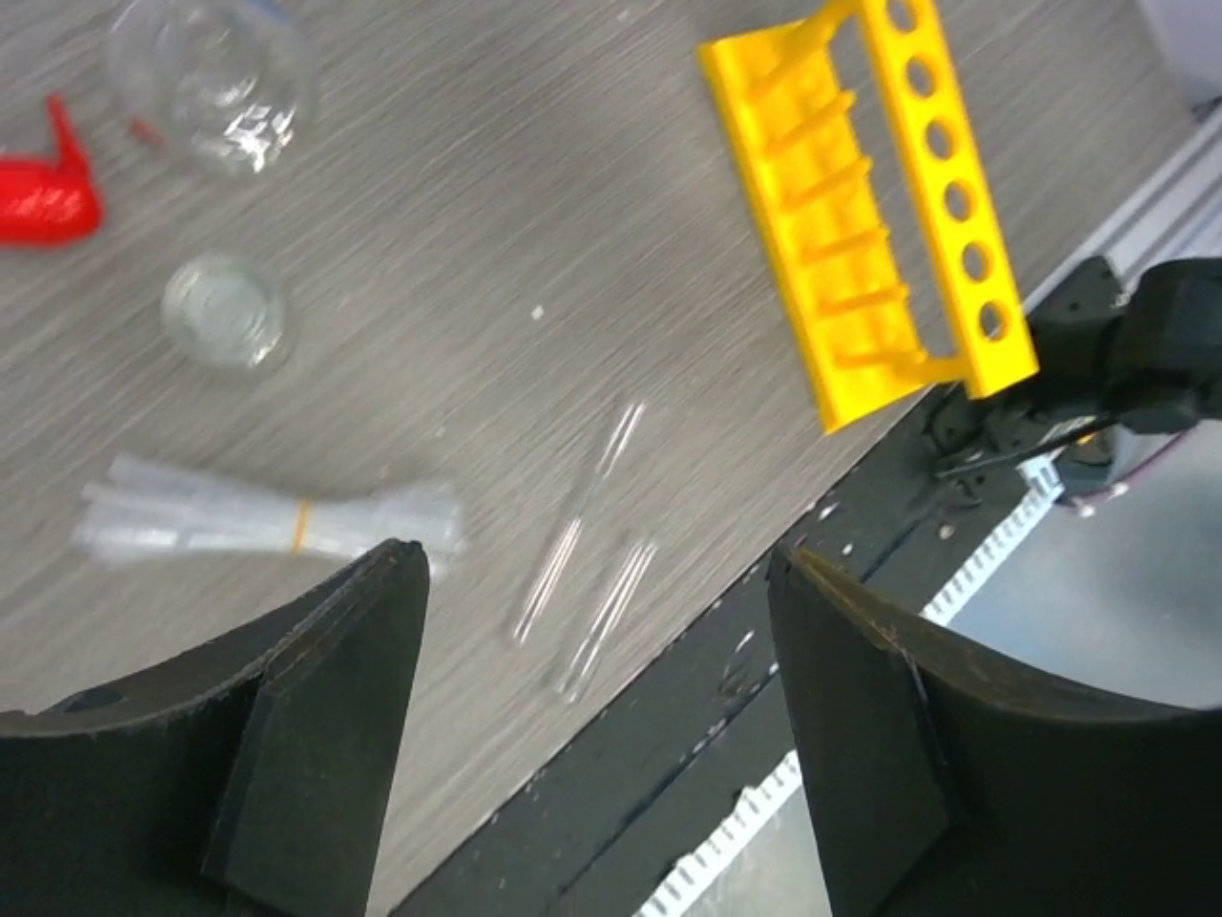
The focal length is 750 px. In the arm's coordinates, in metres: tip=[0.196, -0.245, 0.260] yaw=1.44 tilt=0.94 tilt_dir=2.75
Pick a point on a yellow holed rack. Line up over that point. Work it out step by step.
Yellow holed rack: pixel (778, 94)
Where the gripper would land: (448, 507)
Gap right in the picture ≈ 0.186 m
Gap up in the picture ≈ 0.232 m
Picture right, in the arm's axes = (cos(yaw), sin(yaw)) = (cos(1.44), sin(1.44)) = (0.130, 0.991)
Picture up, in the arm's axes = (-sin(yaw), cos(yaw)) = (-0.991, 0.130)
Move = gap right × picture right + gap up × picture up = 0.186 × (0.130, 0.991) + 0.232 × (-0.991, 0.130) = (-0.206, 0.214) m
Target = tip + move = (0.196, -0.245) + (-0.206, 0.214) = (-0.010, -0.031) m
Length of the move = √((-0.206)² + 0.214²) = 0.297 m
Lined up already (within 0.02 m)? 0.297 ≥ 0.02, so no
